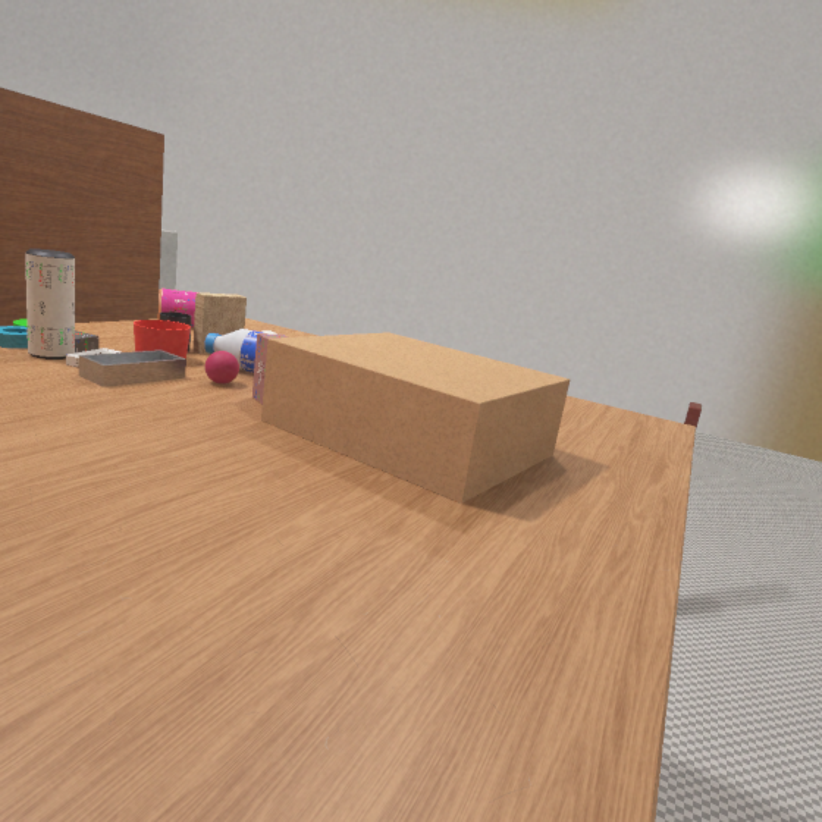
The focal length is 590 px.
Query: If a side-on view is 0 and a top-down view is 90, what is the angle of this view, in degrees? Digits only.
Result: 15
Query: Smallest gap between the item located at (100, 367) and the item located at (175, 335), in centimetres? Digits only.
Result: 2.0
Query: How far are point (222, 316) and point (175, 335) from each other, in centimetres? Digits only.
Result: 11.5
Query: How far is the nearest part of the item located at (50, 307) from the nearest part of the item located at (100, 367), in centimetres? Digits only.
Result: 7.7
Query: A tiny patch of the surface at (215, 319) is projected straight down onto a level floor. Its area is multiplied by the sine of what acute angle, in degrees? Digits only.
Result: 0
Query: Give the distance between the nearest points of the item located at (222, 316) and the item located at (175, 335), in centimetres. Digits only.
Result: 3.5
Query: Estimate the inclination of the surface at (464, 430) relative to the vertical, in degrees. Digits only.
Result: 0
